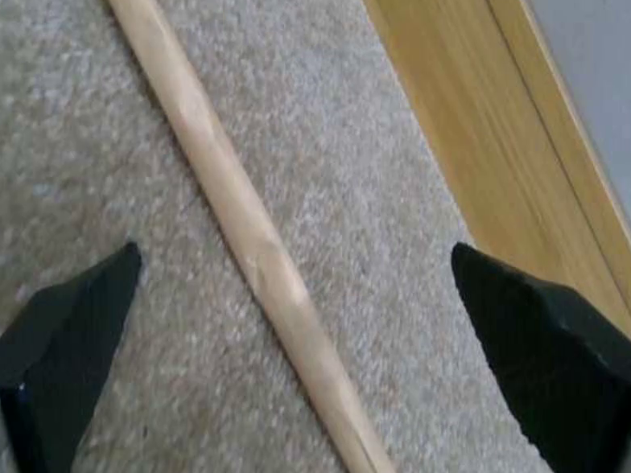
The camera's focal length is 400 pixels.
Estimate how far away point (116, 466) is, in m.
0.107
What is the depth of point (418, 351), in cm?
22.9
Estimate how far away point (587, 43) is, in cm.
74.6
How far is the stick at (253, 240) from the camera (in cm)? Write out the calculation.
True span ≈ 1.9 cm
Edges: (231, 252), (276, 229)
Span in pixels = √((276 - 231)² + (252 - 229)²) = 51 px
Distance from the camera = focal length × true span / span in pixels = 400 × 1.9 / 51 = 14.9 cm
